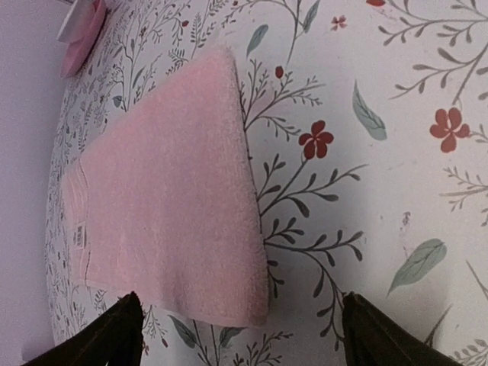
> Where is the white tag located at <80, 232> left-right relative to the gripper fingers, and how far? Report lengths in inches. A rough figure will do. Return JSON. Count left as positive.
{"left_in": 8}
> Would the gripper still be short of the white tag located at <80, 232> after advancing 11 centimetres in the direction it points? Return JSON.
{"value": true}
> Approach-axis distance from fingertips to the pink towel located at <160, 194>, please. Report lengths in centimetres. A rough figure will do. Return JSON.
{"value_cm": 10}
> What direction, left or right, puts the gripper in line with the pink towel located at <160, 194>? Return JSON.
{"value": "left"}
